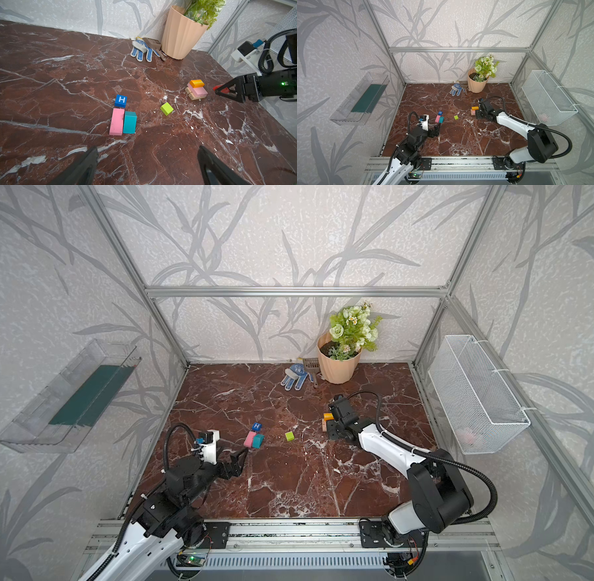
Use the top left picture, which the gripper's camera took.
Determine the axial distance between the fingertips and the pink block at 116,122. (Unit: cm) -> 13.5 centimeters.
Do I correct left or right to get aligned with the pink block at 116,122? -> Left.
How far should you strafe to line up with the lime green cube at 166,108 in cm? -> 6.2 centimeters to the right.
